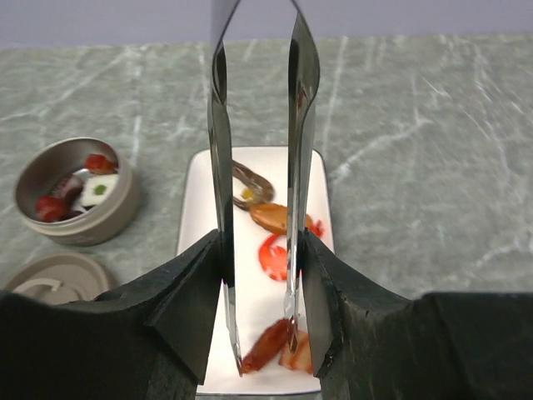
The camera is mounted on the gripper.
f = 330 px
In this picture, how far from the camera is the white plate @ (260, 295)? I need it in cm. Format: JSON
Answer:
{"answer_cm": 31.6}
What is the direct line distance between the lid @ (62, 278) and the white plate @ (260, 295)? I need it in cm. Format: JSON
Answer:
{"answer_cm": 20.0}
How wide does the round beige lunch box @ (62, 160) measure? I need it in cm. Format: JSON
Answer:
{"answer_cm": 12.4}
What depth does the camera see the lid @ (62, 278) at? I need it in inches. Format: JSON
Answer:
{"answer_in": 12.8}
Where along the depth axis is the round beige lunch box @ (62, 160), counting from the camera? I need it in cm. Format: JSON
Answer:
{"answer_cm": 37.0}
